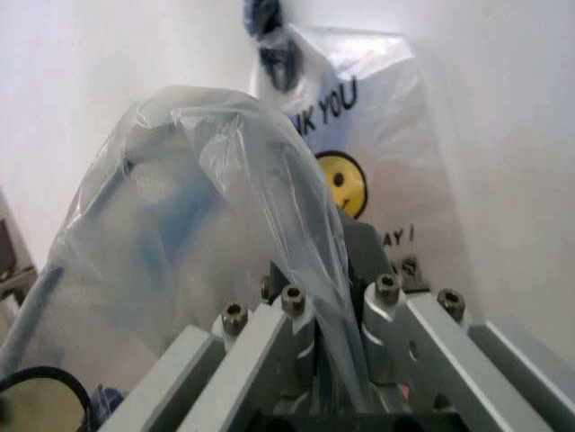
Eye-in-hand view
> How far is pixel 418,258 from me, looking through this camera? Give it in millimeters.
It's about 373 millimeters away.
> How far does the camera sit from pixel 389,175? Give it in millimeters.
356 millimeters from the camera.
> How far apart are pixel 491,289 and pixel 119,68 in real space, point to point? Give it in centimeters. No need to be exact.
I get 62 centimeters.
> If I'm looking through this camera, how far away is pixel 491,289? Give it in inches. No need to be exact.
Around 14 inches.
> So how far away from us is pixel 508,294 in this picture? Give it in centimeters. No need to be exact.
The camera is 35 centimeters from pixel 508,294.
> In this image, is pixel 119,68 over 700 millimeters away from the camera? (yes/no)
No.
